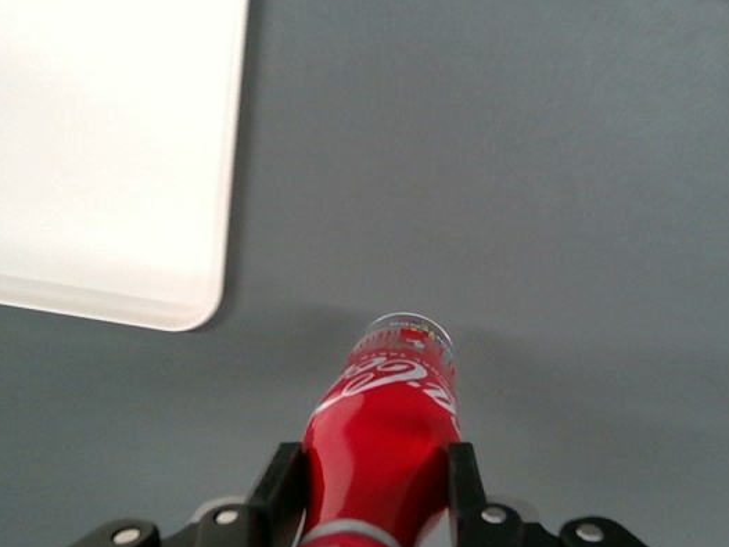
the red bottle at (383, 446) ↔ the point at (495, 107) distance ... 10.3 inches.
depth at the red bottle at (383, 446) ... 5.8 inches.
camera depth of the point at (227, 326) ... 15.2 inches.
